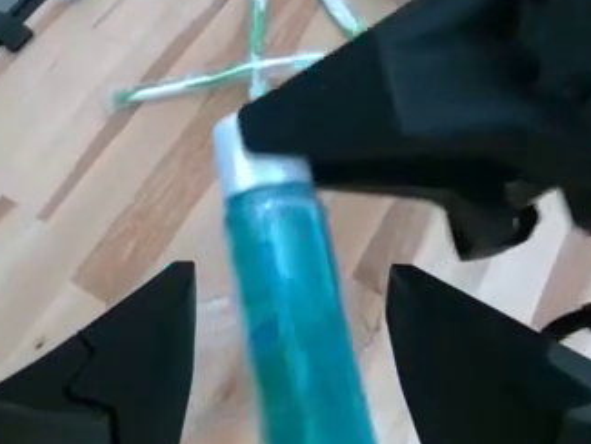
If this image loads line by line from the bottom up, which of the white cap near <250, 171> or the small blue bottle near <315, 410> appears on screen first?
the small blue bottle
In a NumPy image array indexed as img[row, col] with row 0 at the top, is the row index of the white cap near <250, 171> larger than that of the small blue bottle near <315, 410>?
no
